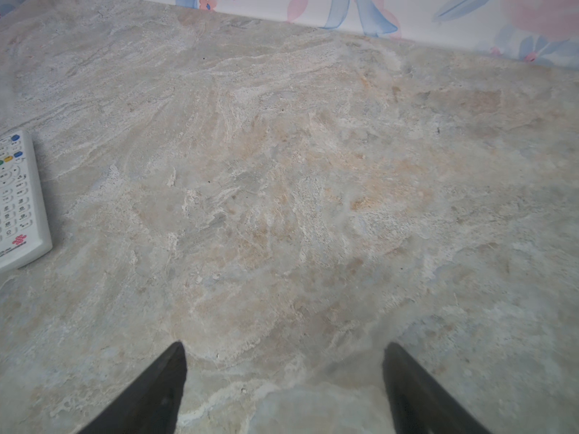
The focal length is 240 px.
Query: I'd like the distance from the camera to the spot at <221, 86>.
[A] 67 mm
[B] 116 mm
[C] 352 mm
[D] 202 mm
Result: C
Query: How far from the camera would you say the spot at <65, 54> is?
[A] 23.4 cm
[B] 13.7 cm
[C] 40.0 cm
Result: C
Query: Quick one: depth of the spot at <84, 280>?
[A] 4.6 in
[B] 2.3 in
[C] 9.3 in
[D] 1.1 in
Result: C
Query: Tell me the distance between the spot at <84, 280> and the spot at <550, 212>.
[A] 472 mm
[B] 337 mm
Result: A
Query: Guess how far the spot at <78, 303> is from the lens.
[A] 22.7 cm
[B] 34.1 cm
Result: A
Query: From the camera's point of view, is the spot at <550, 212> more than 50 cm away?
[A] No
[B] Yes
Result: A
